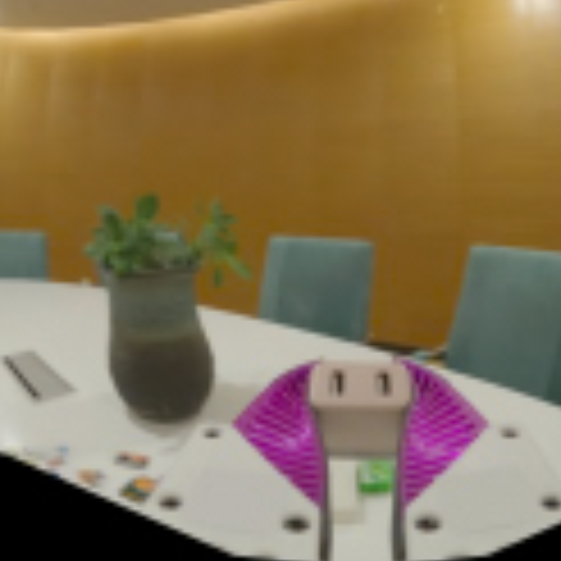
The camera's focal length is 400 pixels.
Prompt: Estimate the camera's range to the point at (x=353, y=75).
Response: ~2.51 m

Prompt: What distance is the point at (x=111, y=157) from the camera at?
Response: ~3.05 m

Prompt: distance from the point at (x=111, y=157) to the point at (x=116, y=70)?
Response: ~0.76 m

Prompt: What distance separates the point at (x=262, y=84) from the point at (x=303, y=161)?
Response: ~0.74 m

Prompt: Given 7 m, is the point at (x=307, y=116) nearer the camera than that? (Y/N)
Response: Y

Prompt: Compute the depth of the point at (x=116, y=70) in camera coordinates.
Response: ~2.91 m

